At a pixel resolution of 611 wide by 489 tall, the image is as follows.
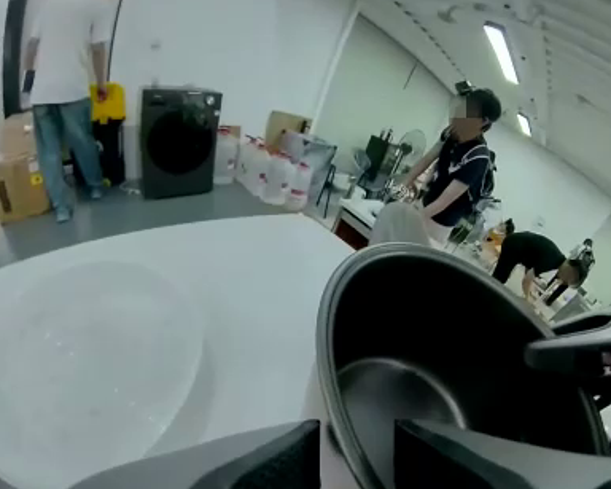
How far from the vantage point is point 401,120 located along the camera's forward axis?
160.68 inches

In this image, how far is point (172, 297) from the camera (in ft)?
0.874

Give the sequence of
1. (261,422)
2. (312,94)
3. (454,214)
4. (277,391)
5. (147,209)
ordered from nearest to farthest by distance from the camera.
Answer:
(261,422) → (277,391) → (454,214) → (147,209) → (312,94)

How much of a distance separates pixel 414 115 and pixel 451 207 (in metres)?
3.807

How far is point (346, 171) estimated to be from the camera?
332.8cm

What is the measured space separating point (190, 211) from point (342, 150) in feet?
8.707

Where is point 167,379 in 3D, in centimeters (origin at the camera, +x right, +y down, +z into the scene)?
(-12.6, 11.0, 18.2)

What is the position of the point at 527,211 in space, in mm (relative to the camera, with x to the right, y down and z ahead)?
(4321, -937, 3659)

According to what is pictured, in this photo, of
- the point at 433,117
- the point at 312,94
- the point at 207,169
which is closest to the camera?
the point at 207,169

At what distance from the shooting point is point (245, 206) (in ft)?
7.360

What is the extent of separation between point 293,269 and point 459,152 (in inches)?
52.90

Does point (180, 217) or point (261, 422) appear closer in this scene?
point (261, 422)

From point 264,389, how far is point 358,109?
4.044m

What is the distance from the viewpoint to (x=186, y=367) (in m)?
0.197

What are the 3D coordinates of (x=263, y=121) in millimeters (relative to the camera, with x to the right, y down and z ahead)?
(-520, -1445, 2855)

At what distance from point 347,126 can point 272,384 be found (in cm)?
393.4

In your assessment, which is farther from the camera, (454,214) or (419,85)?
(419,85)

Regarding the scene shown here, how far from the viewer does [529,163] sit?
11.630 feet

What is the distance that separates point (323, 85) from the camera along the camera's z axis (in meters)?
2.958

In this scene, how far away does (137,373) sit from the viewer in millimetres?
179

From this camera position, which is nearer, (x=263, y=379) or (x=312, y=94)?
(x=263, y=379)

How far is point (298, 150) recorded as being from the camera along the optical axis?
2.826 m

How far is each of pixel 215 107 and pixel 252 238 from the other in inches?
74.37
